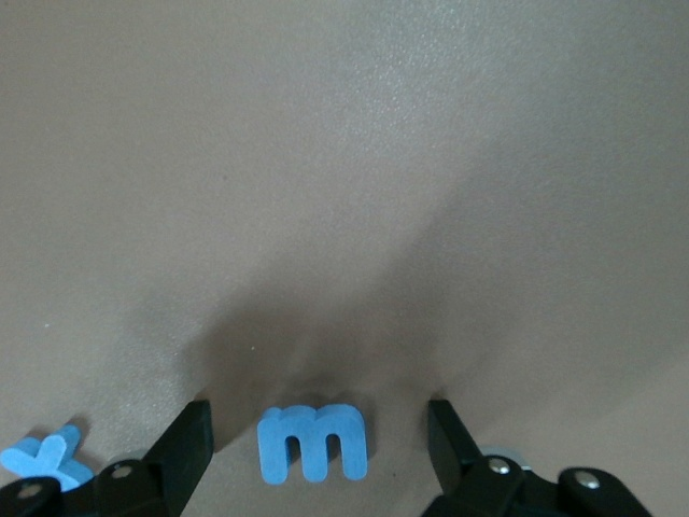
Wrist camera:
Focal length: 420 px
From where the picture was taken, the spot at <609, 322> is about 142mm away.
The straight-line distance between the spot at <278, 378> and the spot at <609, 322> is 117mm.
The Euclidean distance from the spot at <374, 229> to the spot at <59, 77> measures 118mm.
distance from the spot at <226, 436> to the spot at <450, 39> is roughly 157mm
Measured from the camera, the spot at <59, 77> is 139mm away.
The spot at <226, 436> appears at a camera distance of 149mm.
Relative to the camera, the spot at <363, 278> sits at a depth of 143mm.
